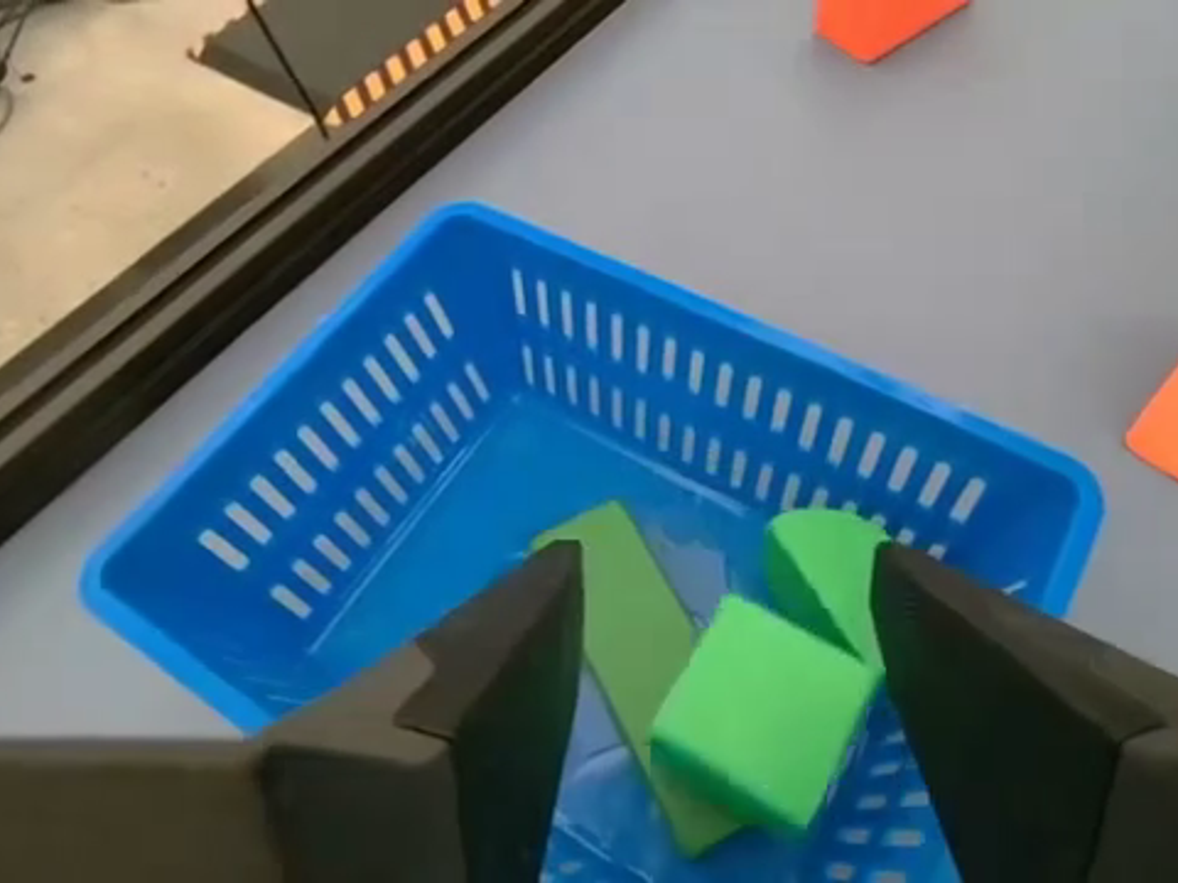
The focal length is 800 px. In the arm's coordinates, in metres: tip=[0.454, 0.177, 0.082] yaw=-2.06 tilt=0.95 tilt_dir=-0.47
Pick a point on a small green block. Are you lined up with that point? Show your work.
Small green block: at (766, 700)
Spot straight below the gripper: (719, 683)
Error right in the picture: about 0.008 m
Error up in the picture: about -0.002 m
Picture right, in the arm's axes = (cos(yaw), sin(yaw)) = (cos(-2.06), sin(-2.06)) = (-0.470, -0.883)
Picture up, in the arm's axes = (-sin(yaw), cos(yaw)) = (0.883, -0.470)
Move = error right * picture right + error up * picture up = 0.008 * (-0.470, -0.883) + (-0.002) * (0.883, -0.470) = (-0.006, -0.006) m
Target = tip + move = (0.454, 0.177) + (-0.006, -0.006) = (0.448, 0.171) m
Distance to move = sqrt((-0.006)^2 + (-0.006)^2) = 0.008 m
Lined up (within 0.02 m)? 0.008 < 0.02, so yes
